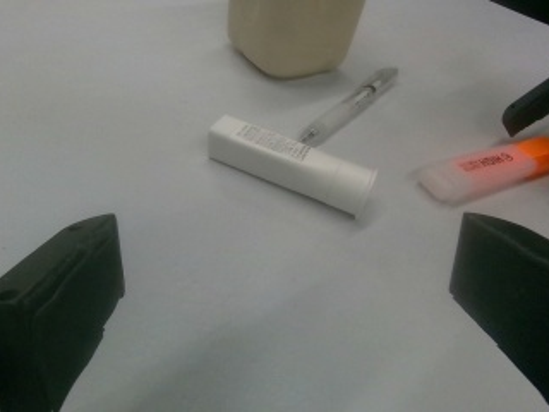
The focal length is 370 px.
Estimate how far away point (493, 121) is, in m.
0.287
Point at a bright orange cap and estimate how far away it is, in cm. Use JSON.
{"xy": [542, 148], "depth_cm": 24.0}
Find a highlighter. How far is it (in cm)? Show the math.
Location: (469, 175)
Edge pixels: (489, 149), (500, 187)
Size in the image = √((500 − 489)² + (187 − 149)²) = 40 px
True size ≈ 2.5 cm
Depth = focal length × true size ÷ size in the image = 370 × 2.5 ÷ 40 = 23.1 cm
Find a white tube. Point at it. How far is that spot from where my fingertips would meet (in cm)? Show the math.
Where the fingertips would meet: pixel (282, 230), depth ≈ 11.4 cm
White tube: pixel (246, 146), depth ≈ 19.3 cm
Ahead = object depth − fingertip depth = 19.3 − 11.4 = 7.9 cm
Right of the fingertips ≈ -1.2 cm
Down from the fingertips ≈ -3.8 cm
Total distance = √(ahead² + right² + down²) = √(7.9² + (-1.2)² + (-3.8)²) = 8.8 cm
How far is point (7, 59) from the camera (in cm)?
25.1
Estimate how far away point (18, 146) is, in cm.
19.6
